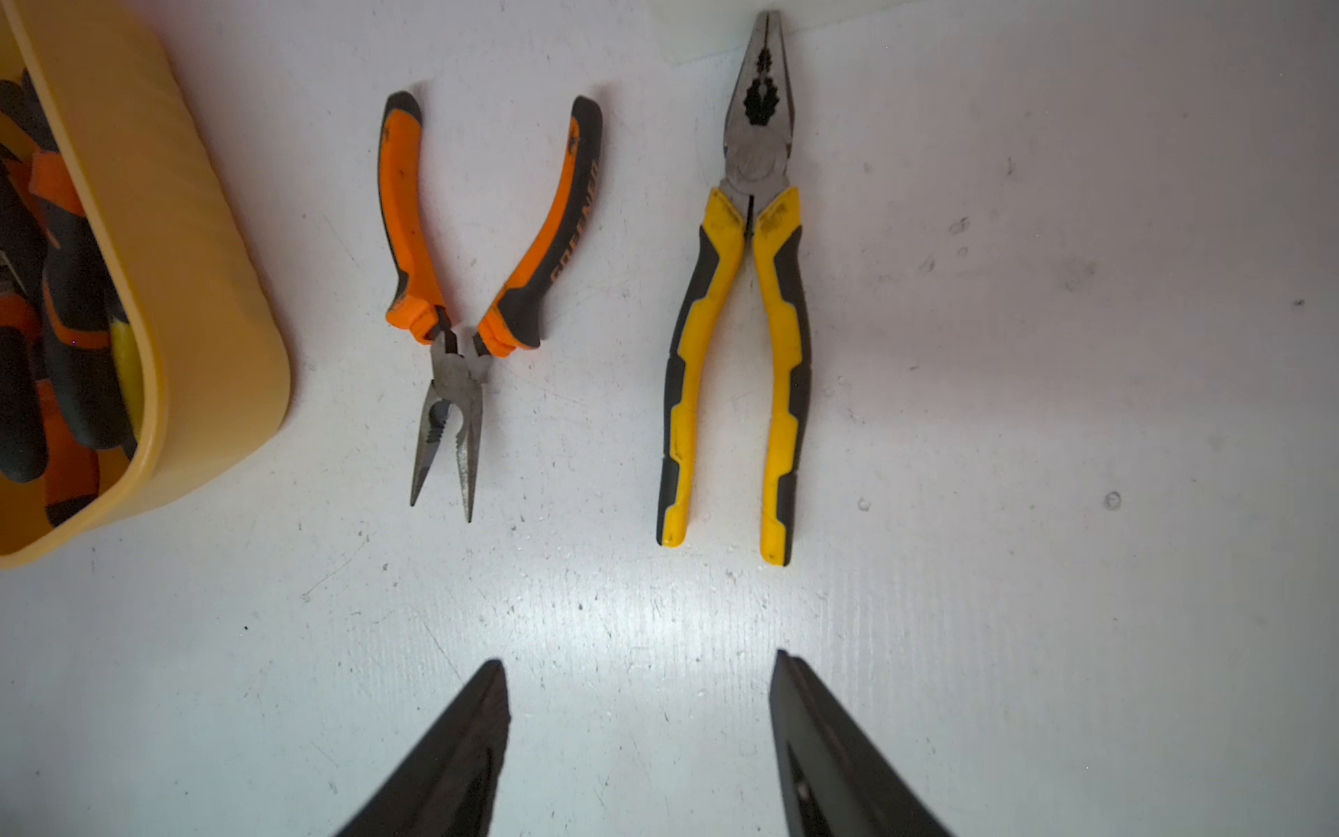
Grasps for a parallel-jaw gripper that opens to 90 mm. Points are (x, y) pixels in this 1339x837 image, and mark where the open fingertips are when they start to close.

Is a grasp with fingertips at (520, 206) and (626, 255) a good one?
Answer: Yes

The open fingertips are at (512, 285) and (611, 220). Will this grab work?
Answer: No

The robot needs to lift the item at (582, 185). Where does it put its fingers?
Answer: [[529, 226], [602, 264]]

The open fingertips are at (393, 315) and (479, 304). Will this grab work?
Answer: Yes

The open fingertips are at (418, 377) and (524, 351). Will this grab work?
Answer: No

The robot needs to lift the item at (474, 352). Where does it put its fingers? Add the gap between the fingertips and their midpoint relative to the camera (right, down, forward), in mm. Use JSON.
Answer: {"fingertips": [[387, 340], [481, 285]], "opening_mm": 54, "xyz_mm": [-99, -44, 211]}

